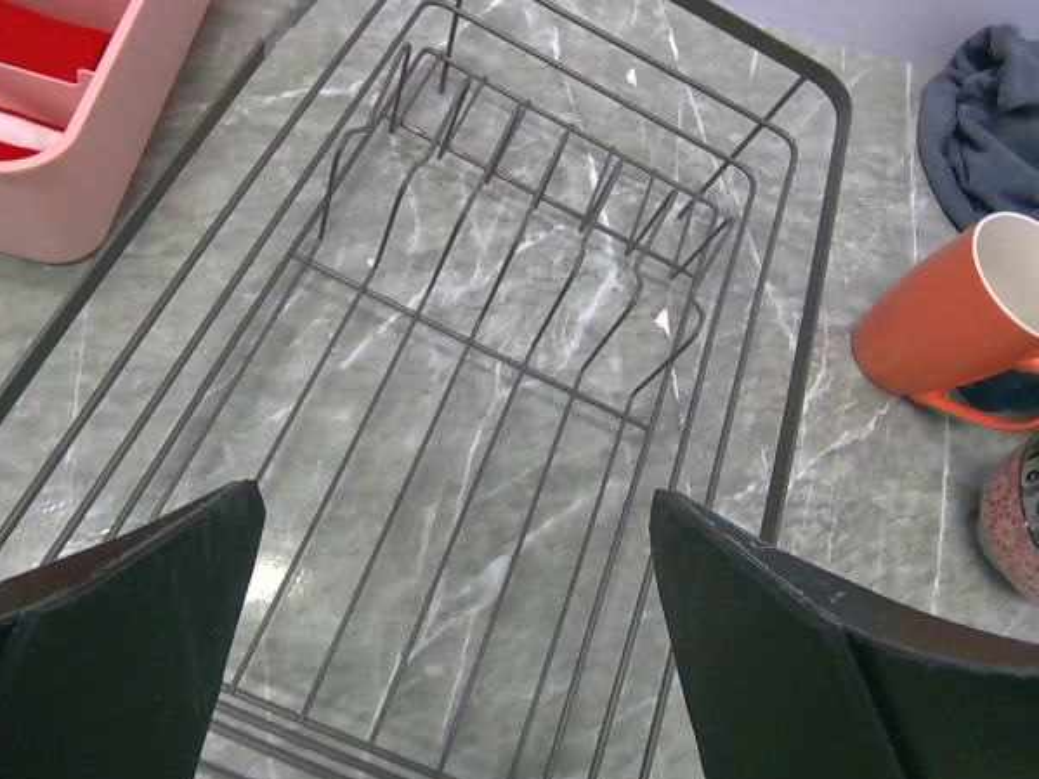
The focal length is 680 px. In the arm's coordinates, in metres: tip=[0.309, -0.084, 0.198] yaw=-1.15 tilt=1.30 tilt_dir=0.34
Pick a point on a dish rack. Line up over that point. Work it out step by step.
Dish rack: pixel (486, 321)
Where the gripper would land: (358, 609)
Error right in the picture ≈ 0.058 m
Error up in the picture ≈ 0.160 m
Picture right, in the arm's axes = (cos(yaw), sin(yaw)) = (cos(-1.15), sin(-1.15)) = (0.408, -0.913)
Picture up, in the arm's axes = (-sin(yaw), cos(yaw)) = (0.913, 0.408)
Move = error right · picture right + error up · picture up = 0.058 · (0.408, -0.913) + 0.160 · (0.913, 0.408) = (0.170, 0.012) m
Target = tip + move = (0.309, -0.084) + (0.170, 0.012) = (0.479, -0.072) m
Distance to move = √(0.170² + 0.012²) = 0.170 m
Lined up before moving (within 0.02 m)? 0.170 ≥ 0.02, so no
